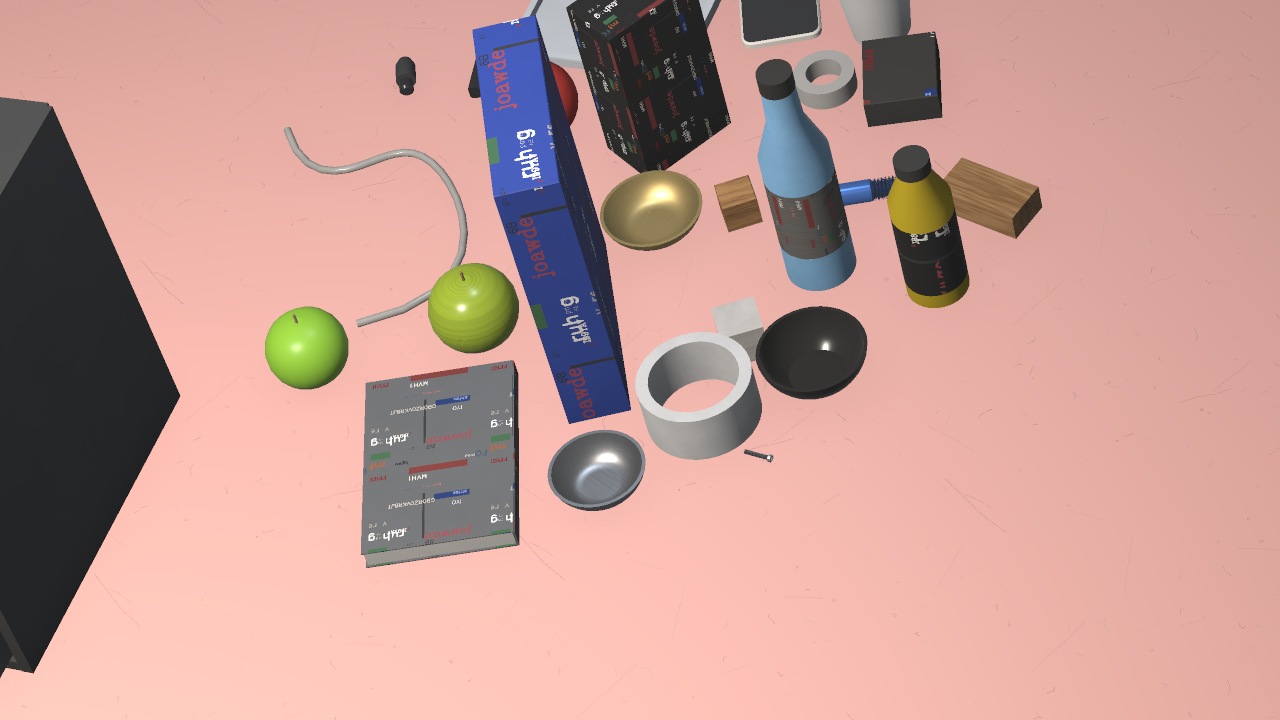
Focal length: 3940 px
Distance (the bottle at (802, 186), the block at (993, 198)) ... 19 cm
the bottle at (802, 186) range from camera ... 322 cm
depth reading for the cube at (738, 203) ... 336 cm
